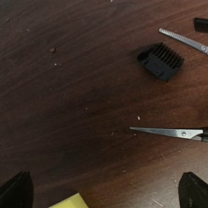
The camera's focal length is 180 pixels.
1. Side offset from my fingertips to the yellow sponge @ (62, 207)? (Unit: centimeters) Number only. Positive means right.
-5
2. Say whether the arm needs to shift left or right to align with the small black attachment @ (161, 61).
right
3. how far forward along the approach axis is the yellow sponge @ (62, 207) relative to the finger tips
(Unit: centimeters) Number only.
5
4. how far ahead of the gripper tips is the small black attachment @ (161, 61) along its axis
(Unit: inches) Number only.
6
